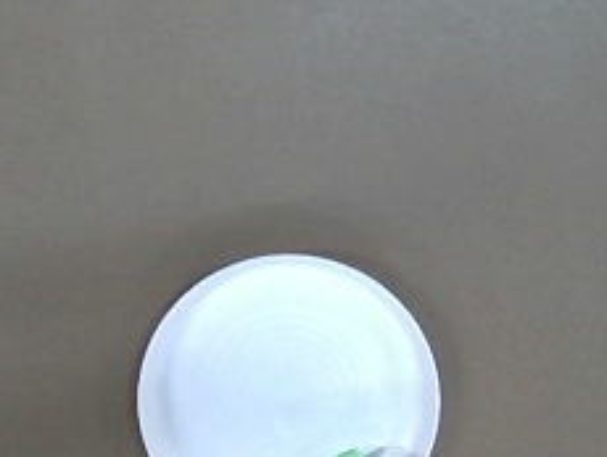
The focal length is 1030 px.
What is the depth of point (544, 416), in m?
0.640
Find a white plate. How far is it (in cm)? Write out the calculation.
Location: (288, 363)
Edges: (138, 400), (439, 400)
Apparent size = 439 - 138 = 301 px
Actual size: about 18.5 cm
Depth = focal length * actual size / apparent size = 1030 * 18.5 / 301 = 63.3 cm
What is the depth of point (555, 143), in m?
0.620
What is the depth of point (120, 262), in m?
0.631
